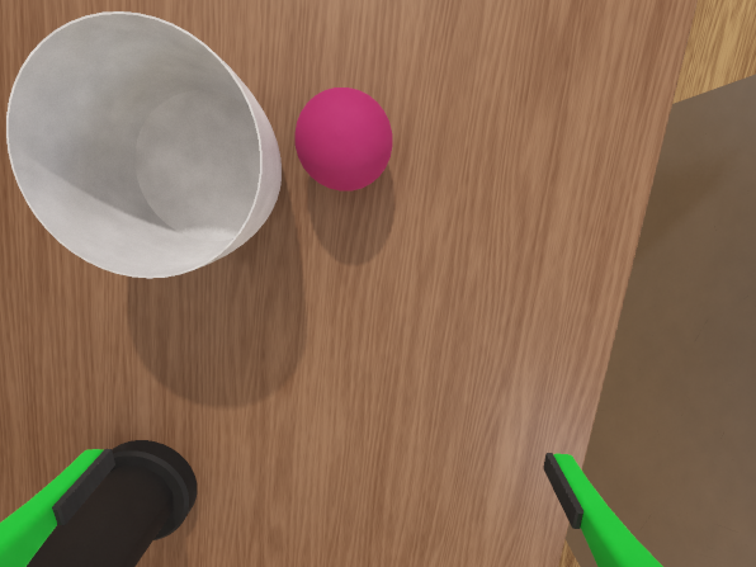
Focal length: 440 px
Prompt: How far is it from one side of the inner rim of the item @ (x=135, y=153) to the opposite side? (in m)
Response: approximately 0.13 m

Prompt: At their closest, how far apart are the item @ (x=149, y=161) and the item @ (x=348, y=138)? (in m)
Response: approximately 0.01 m

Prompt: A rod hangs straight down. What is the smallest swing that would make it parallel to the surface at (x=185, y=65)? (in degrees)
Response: approximately 9°

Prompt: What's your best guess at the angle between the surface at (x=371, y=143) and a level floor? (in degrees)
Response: approximately 38°

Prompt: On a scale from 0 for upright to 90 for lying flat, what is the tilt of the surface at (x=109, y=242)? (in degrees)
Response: approximately 5°

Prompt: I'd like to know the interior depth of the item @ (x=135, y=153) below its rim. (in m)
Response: approximately 0.10 m

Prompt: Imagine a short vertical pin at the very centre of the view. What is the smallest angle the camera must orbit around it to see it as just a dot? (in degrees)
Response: approximately 10°

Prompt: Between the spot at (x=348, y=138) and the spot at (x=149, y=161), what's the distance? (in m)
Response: approximately 0.17 m

